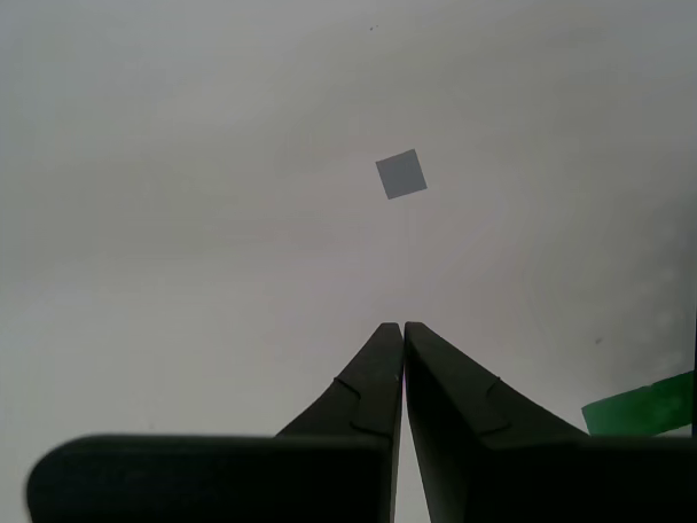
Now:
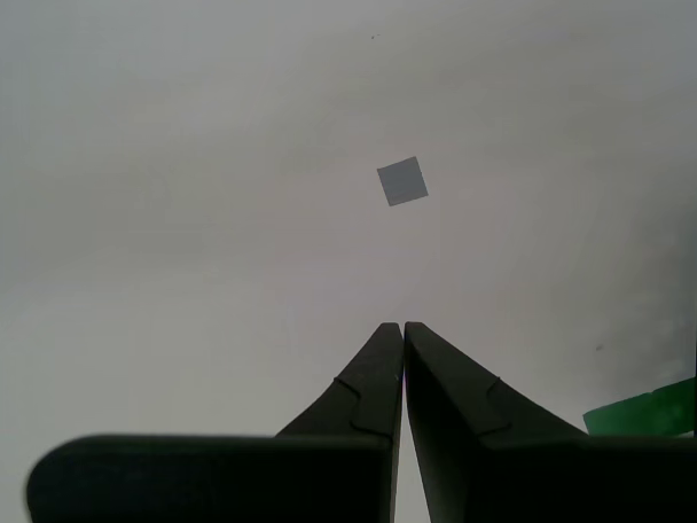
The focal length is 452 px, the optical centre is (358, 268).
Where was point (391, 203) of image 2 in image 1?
[389, 197]
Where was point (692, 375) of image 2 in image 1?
[692, 368]
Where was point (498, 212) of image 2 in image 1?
[496, 206]
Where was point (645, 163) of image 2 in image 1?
[645, 155]
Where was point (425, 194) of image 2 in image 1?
[424, 187]
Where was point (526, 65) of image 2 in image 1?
[525, 58]
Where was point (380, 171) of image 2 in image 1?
[378, 164]
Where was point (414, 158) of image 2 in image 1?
[413, 151]
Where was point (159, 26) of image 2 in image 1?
[156, 20]
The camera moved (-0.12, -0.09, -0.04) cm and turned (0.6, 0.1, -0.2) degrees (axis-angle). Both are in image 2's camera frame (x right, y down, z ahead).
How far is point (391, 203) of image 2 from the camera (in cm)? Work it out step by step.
Match in image 1: (389, 197)
Lens distortion: small
Without the rotation = (389, 197) rotated by (-0.6, -0.1, 0.2) degrees = (388, 202)
Shift in x = 388 − 391 = -3 px, too small to triangulate
Estimated depth ≈ 25.2 cm
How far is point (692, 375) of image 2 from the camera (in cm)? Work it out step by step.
Match in image 1: (692, 368)
Lens distortion: small
Without the rotation = (692, 368) rotated by (-0.6, -0.1, 0.2) degrees = (691, 374)
Shift in x = 691 − 692 = -1 px, too small to triangulate
Estimated depth ≈ 24.4 cm
